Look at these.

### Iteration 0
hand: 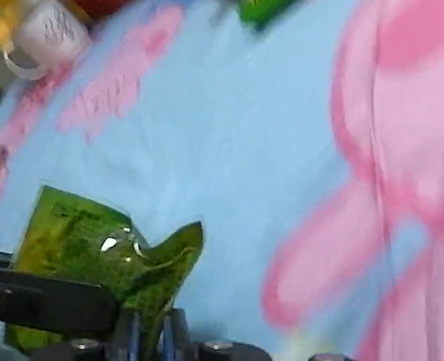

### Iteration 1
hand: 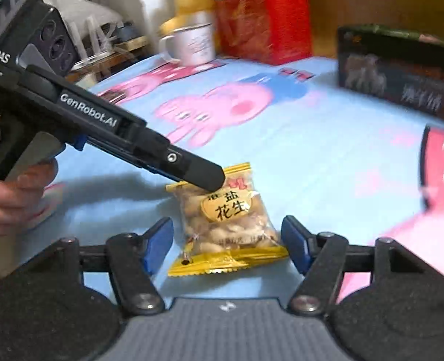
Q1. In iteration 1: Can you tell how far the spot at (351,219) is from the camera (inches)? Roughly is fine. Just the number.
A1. 6

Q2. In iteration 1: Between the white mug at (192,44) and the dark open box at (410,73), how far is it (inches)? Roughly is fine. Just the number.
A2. 17

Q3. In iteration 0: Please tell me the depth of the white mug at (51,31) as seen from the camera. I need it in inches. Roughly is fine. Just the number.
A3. 24

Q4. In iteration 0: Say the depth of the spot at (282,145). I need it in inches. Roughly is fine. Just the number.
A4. 8

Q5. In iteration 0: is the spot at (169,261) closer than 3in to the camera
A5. no

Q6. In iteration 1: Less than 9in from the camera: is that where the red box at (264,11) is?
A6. no

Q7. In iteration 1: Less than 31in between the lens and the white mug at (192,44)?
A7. yes

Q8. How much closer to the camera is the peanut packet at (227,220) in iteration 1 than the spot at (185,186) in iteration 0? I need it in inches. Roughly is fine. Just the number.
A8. 4

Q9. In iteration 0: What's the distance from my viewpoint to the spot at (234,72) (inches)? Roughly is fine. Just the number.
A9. 11

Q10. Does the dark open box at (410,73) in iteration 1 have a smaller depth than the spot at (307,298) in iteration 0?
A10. no

